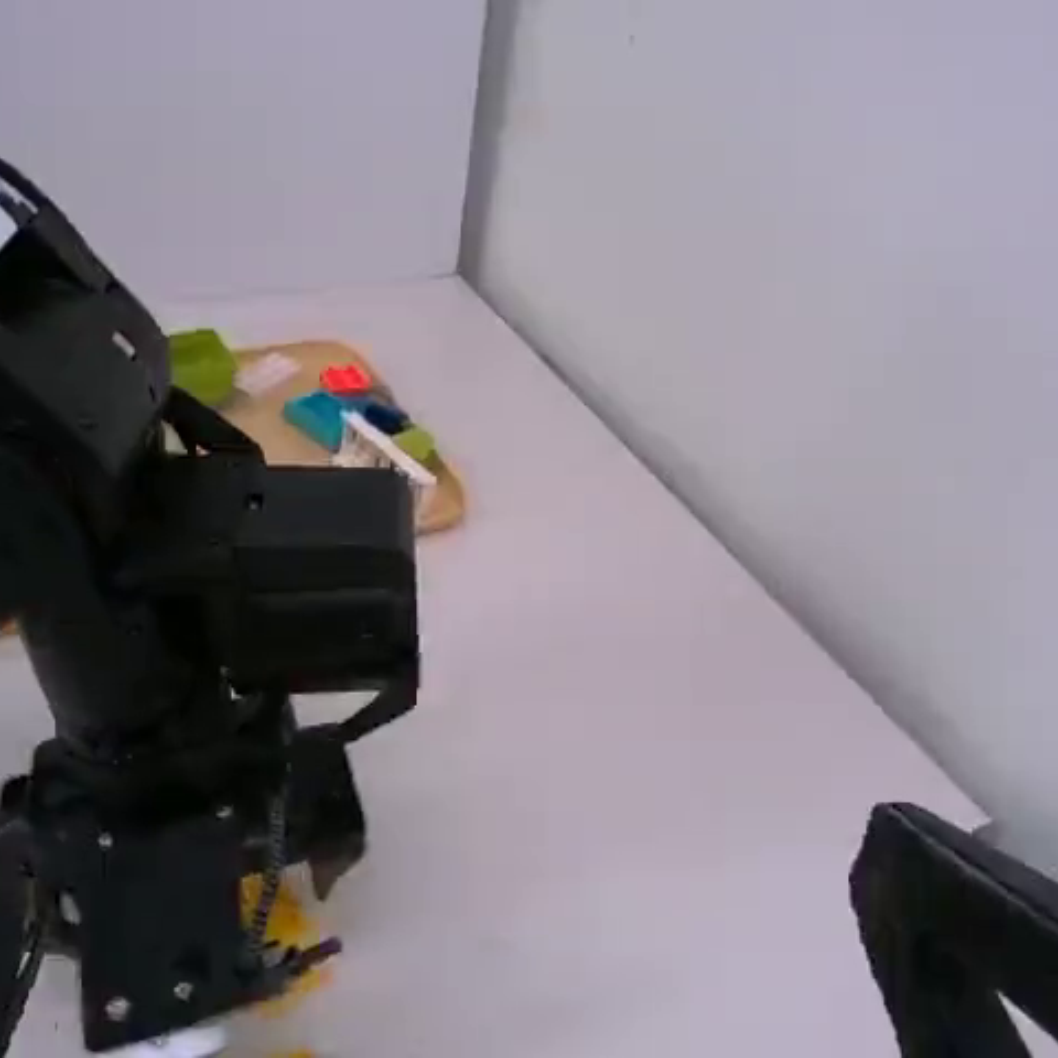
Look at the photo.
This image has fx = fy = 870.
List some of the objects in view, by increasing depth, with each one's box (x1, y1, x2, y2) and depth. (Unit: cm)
1. red block: [320, 364, 373, 395], 72.5 cm
2. white block: [234, 353, 300, 397], 74.4 cm

